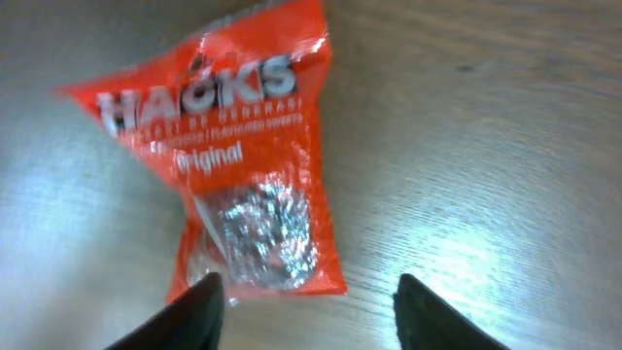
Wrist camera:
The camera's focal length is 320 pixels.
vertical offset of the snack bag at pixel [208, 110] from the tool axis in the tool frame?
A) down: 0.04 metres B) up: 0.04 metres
B
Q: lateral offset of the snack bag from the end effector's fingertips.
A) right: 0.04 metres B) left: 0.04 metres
B
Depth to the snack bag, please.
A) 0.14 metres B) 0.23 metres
A
